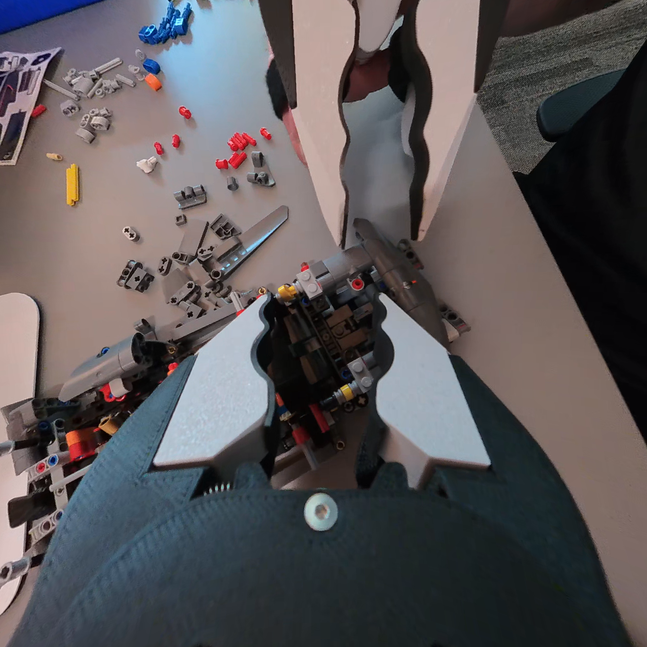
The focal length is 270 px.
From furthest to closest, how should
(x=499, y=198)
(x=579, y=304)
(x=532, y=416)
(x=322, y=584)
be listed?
(x=579, y=304) → (x=499, y=198) → (x=532, y=416) → (x=322, y=584)

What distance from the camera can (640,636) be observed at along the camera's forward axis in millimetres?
134

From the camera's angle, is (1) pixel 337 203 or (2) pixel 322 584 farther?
(1) pixel 337 203

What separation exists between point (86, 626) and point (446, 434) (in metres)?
0.071

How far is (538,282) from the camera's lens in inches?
7.09

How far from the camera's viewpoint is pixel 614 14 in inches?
44.59

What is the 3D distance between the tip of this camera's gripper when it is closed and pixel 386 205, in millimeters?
105

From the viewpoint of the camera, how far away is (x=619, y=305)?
21.4 centimetres

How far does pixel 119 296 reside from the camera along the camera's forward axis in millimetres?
217

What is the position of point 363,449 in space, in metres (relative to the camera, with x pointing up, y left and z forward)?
(-0.077, -0.024, 0.166)

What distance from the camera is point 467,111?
0.119m

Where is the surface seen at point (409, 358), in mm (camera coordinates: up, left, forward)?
(-12, -29, 90)

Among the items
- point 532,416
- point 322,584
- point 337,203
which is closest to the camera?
point 322,584

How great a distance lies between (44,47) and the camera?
11.98 inches

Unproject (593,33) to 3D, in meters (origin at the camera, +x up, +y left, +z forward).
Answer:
(1.202, -1.120, 1.124)

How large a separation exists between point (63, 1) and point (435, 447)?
0.557 metres

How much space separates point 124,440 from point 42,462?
0.161 meters

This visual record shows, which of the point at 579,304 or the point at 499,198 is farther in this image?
the point at 579,304

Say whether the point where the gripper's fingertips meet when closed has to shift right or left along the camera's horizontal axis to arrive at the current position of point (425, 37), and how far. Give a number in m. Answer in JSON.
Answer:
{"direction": "right", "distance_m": 0.040}

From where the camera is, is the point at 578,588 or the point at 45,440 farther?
the point at 45,440

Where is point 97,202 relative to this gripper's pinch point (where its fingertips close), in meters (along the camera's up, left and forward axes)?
(0.093, 0.203, 0.091)

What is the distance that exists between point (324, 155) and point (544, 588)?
148 mm

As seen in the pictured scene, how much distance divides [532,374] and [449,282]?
0.076m

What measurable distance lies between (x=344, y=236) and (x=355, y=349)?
2.42 inches

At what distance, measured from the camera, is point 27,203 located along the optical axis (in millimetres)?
253

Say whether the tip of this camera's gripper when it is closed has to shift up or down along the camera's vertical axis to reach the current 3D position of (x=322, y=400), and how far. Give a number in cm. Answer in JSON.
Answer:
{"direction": "down", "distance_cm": 5.6}

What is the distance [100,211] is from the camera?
0.240 metres
